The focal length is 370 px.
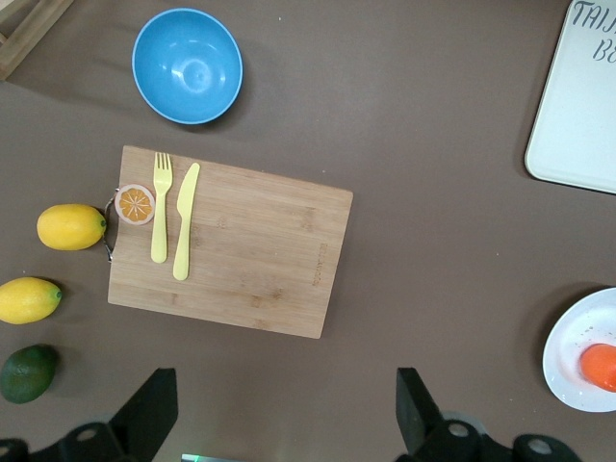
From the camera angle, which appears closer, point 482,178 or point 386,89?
point 386,89

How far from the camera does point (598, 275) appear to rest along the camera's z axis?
609 mm

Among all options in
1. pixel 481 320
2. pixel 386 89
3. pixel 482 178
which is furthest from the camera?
pixel 481 320

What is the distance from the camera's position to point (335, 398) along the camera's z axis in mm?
629

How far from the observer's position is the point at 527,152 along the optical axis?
21.77 inches

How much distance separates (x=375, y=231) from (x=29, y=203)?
1.670 feet

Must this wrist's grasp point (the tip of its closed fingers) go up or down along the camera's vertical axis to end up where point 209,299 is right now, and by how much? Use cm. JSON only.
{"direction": "down", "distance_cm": 3.6}

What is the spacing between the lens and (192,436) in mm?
629

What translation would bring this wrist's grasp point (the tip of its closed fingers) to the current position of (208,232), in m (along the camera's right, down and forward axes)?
(-0.140, -0.066, 0.380)

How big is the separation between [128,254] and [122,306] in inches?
3.55

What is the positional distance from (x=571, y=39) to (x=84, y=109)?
0.692 meters

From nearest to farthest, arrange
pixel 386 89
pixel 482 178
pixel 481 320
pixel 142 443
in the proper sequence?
pixel 142 443 < pixel 386 89 < pixel 482 178 < pixel 481 320

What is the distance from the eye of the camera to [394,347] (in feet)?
2.017

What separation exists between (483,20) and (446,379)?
559 mm

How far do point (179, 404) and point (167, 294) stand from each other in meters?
0.199

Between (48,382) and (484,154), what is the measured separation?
744mm

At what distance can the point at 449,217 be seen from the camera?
573 mm

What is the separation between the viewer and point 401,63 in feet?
1.713

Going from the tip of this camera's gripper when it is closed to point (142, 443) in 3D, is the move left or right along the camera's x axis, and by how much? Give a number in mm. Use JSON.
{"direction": "left", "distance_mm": 45}

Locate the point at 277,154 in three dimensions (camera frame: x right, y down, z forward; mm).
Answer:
(-48, -116, 539)

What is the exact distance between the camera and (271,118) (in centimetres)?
52.8

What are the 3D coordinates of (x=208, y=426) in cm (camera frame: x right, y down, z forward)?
(-17.4, 32.5, 62.7)

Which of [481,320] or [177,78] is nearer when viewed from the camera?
[177,78]

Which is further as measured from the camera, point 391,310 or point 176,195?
point 391,310

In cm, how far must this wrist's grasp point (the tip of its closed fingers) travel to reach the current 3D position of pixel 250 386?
49.6

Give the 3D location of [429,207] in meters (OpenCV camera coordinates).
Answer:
(0.181, -0.042, 0.568)

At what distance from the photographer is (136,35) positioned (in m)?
0.496
